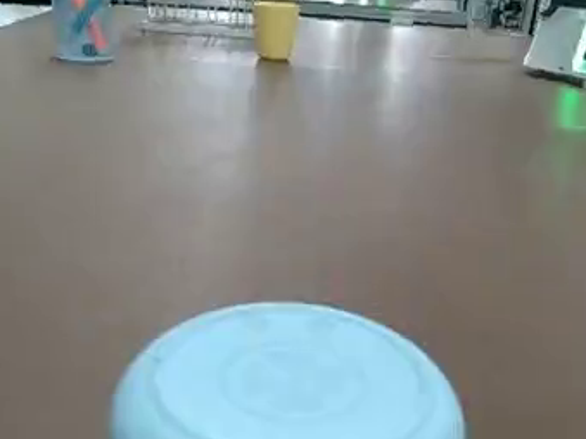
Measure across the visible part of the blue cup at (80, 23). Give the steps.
True size ≈ 7.5 cm
Edge pixels: (56, 25), (111, 22)
Size in pixels = √((111 - 56)² + (25 - 22)²) = 55 px
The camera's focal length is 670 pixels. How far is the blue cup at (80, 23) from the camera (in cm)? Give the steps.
Distance from the camera = focal length × true size / size in pixels = 670 × 7.5 / 55 = 91.4 cm
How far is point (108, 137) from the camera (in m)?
0.592
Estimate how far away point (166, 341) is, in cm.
11.5
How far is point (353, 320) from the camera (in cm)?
12.6
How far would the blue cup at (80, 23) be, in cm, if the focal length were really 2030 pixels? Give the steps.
Distance from the camera = focal length × true size / size in pixels = 2030 × 7.5 / 55 = 276.8 cm
